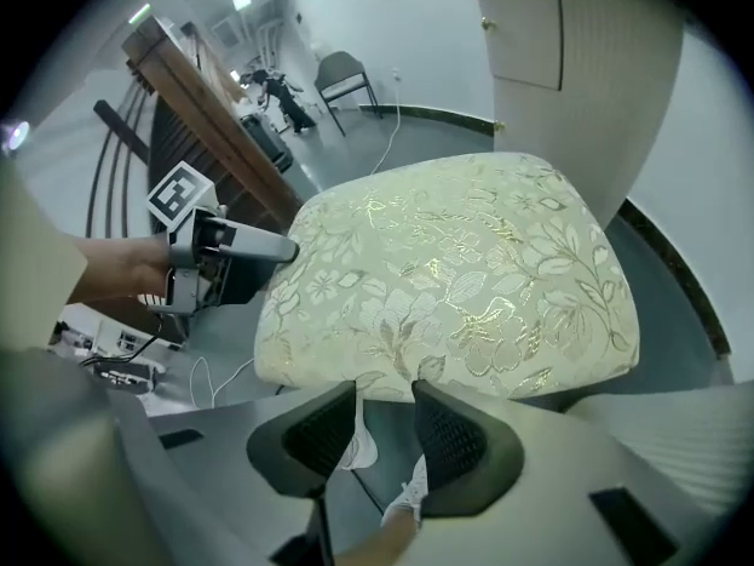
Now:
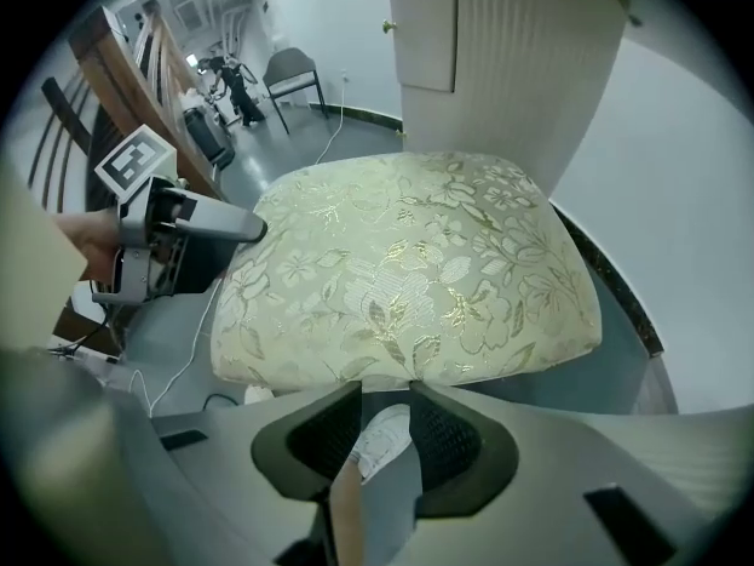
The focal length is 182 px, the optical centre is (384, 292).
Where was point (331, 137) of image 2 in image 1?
[390, 136]
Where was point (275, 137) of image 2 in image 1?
[326, 143]
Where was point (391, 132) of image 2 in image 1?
[451, 127]
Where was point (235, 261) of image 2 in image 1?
moved
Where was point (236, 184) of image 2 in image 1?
[297, 187]
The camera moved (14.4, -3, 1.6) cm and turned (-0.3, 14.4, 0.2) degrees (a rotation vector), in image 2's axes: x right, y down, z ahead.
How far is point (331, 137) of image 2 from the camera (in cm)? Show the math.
Match in image 1: (390, 136)
Lens distortion: too large to triangulate
Depth by eye ≈ 122.2 cm
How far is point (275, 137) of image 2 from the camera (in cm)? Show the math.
Match in image 1: (326, 143)
Lens distortion: too large to triangulate
Depth by eye ≈ 148.0 cm
